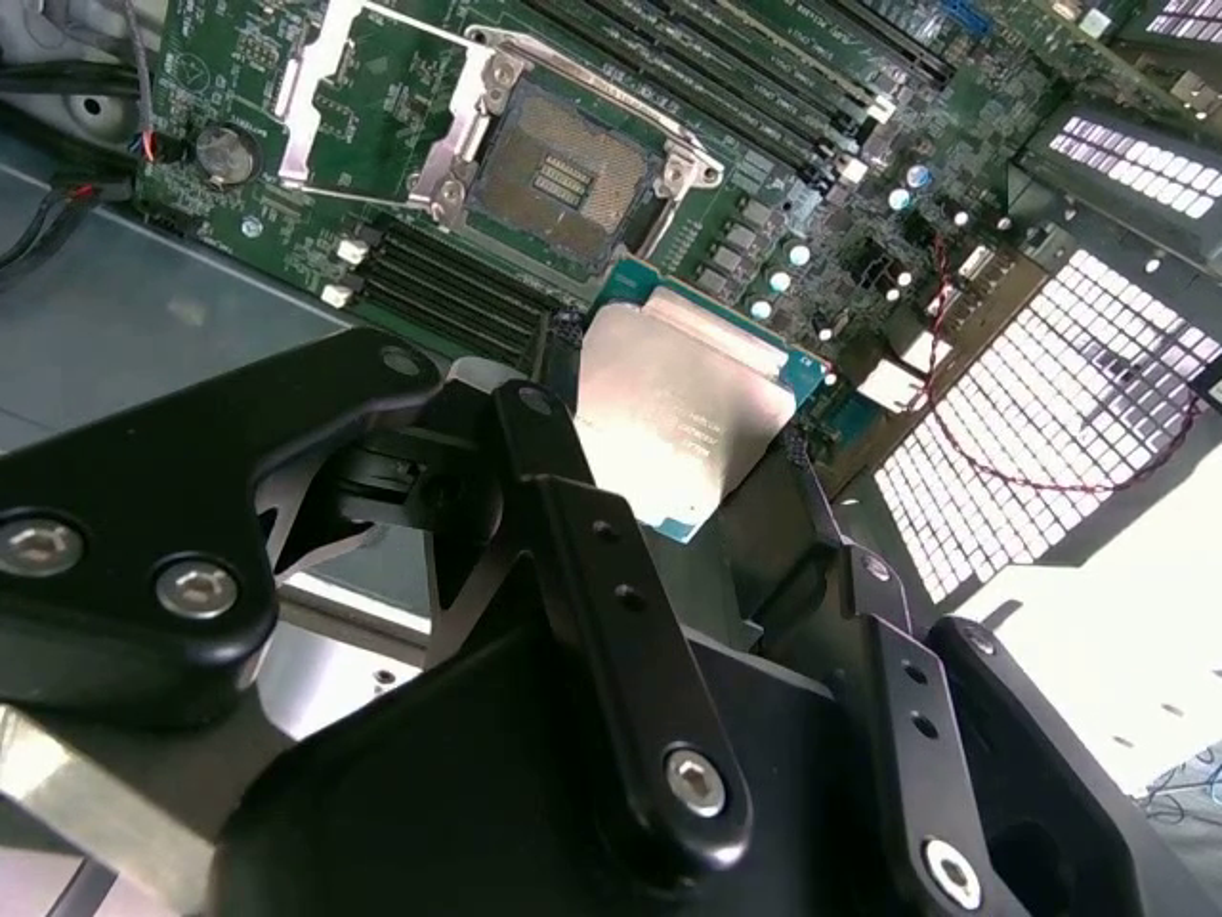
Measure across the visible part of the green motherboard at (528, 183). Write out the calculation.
Actual size ≈ 33.0 cm
Opposite edges: (140, 183), (1011, 183)
Size in the image = 1011 - 140 = 871 px
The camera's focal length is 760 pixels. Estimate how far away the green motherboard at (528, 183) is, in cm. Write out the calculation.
Depth = focal length * actual size / size in the image = 760 * 33.0 / 871 = 28.8 cm
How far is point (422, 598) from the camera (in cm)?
21.1
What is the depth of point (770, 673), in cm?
9.4
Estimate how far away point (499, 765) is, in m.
0.065
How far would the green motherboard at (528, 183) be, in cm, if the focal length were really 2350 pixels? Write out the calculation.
Depth = focal length * actual size / size in the image = 2350 * 33.0 / 871 = 89.0 cm
